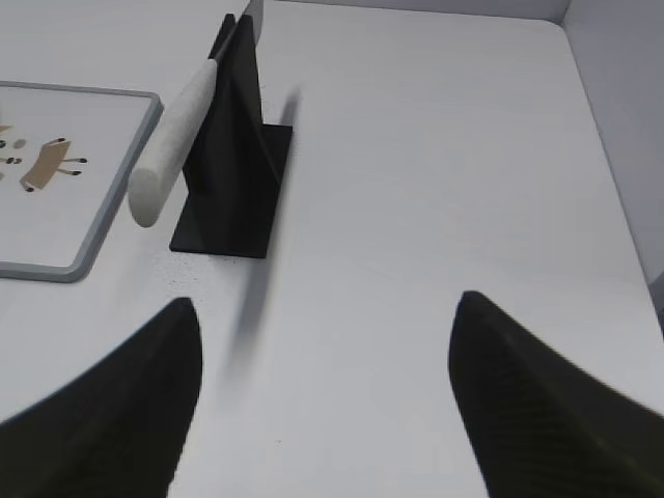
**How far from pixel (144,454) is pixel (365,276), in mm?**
Straight line: 332 mm.

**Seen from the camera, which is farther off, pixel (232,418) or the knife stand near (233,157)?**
It would be the knife stand near (233,157).

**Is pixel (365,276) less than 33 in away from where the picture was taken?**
yep

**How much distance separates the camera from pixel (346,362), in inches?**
14.5 in, roughly.

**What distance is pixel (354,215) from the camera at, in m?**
0.451 m.

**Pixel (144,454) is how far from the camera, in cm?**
Around 8.7 cm.

